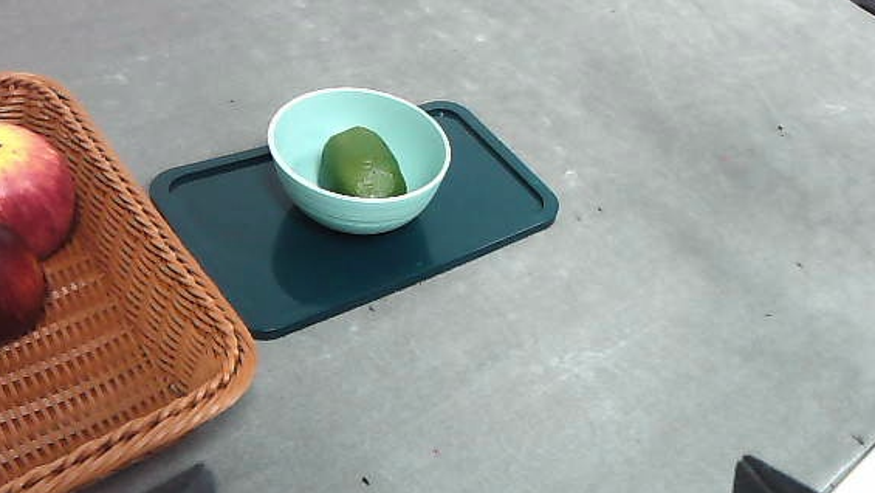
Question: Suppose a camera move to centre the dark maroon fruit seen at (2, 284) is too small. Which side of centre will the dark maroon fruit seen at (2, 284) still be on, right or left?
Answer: left

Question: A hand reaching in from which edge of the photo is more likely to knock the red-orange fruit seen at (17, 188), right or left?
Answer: left

